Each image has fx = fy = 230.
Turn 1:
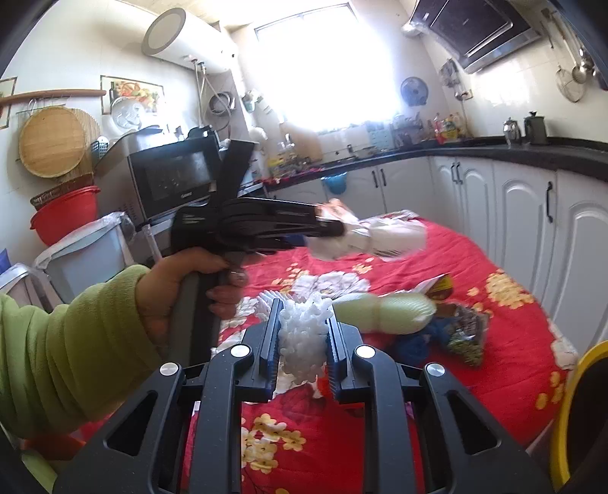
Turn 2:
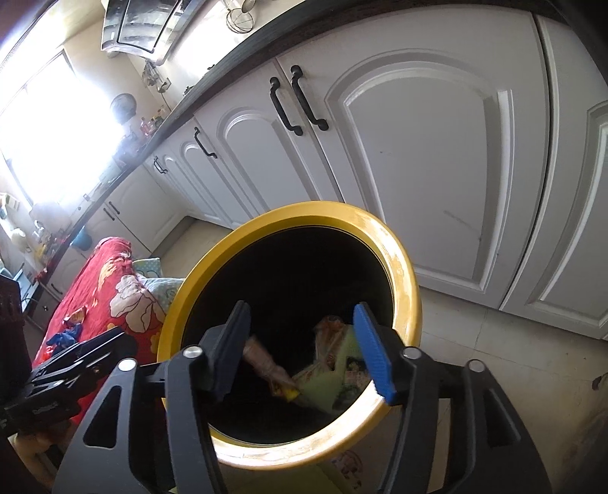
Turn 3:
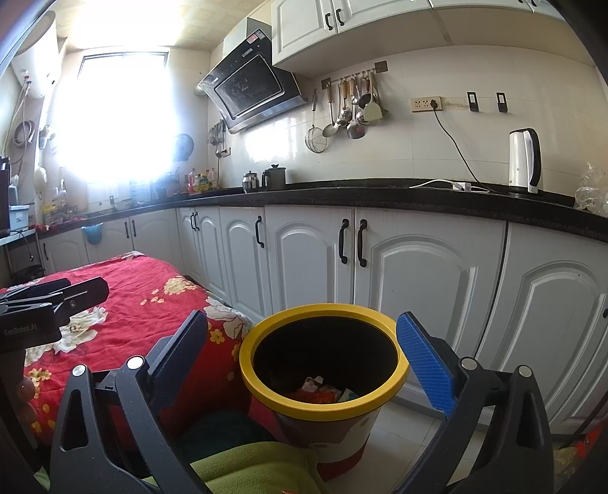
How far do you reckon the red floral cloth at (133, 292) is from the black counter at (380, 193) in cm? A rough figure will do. 61
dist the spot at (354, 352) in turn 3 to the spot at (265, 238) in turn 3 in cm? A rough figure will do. 59
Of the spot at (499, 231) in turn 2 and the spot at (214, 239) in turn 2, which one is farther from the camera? spot at (214, 239) in turn 2
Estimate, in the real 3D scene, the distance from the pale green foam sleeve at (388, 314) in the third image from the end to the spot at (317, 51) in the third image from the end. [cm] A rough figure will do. 255
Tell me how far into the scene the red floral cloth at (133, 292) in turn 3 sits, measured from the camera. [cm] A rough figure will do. 41
